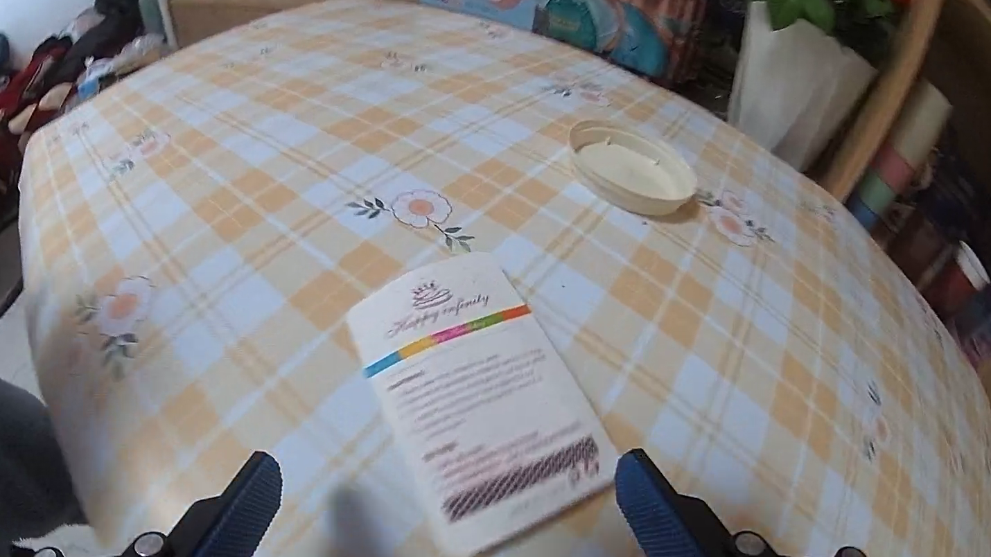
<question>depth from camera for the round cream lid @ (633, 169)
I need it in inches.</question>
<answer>Estimated at 10.0 in.</answer>
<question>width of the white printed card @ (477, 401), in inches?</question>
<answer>2.7 in, roughly.</answer>
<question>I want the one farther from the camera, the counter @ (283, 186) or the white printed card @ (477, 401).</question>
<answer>The counter is the farther one.</answer>
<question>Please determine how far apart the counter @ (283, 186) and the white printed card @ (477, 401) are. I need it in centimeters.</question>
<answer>It comes to 16.8 cm.</answer>
